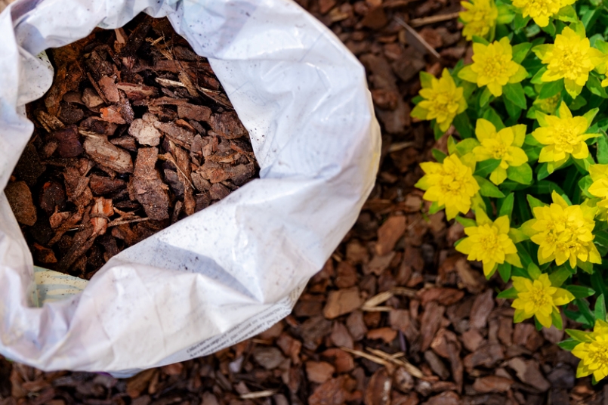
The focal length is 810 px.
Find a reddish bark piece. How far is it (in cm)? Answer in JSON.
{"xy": [149, 185], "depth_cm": 67.4}
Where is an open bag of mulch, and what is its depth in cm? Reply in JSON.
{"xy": [205, 245], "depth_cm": 60.5}
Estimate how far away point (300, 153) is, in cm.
60.5
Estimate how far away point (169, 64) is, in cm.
67.5
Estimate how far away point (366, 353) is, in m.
0.767
